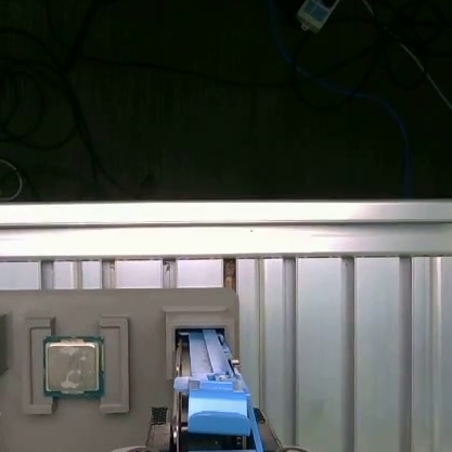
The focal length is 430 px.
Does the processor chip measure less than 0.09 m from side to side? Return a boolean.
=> True
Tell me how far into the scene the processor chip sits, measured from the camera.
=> 0.258 m
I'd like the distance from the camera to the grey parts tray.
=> 0.272 m
